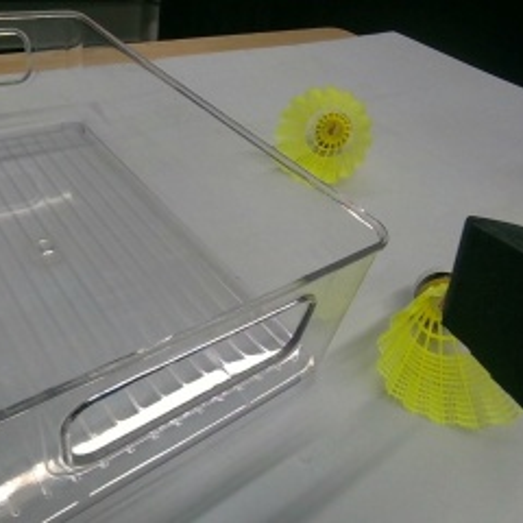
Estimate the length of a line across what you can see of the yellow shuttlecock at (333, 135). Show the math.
True size ≈ 6.2 cm
Endpoints: (289, 102), (363, 157)
Size in pixels = √((363 − 289)² + (157 − 102)²) = 92 px
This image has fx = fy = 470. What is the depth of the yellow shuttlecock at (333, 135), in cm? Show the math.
Distance = focal length × true size / size in pixels = 470 × 6.2 / 92 = 31.7 cm
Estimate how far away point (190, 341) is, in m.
0.123
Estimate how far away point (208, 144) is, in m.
0.229
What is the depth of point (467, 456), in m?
0.189
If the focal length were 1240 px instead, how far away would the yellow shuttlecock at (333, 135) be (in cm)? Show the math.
Distance = focal length × true size / size in pixels = 1240 × 6.2 / 92 = 83.6 cm
